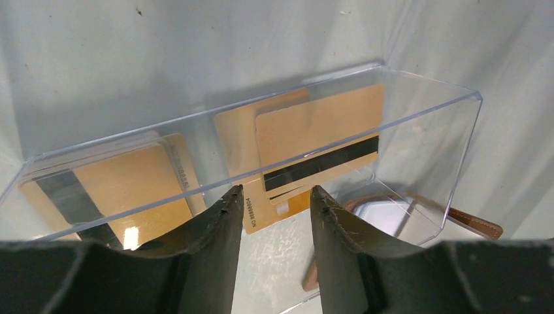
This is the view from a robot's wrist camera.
The spot at 200,65 appears at a camera distance of 13.0 cm.
Of the spot at 190,108 and the cards near 313,137, the shallower in depth is the spot at 190,108.
Checking the spot at 186,249 against the spot at 479,38, the one with less depth is the spot at 186,249.
For the spot at 116,85 versus the spot at 398,196, the deeper object is the spot at 398,196.
The spot at 257,190 lies at roughly 17.1 cm from the camera.
In the real scene, the spot at 116,85 and the cards near 313,137 are separated by 10.8 cm, point to point.
